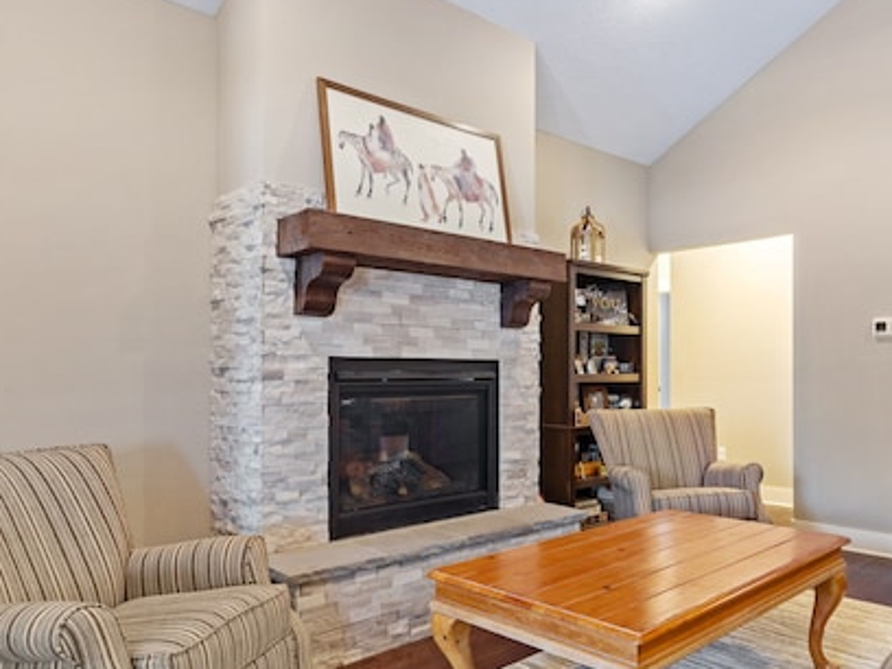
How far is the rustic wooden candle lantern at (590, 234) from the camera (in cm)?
484.8
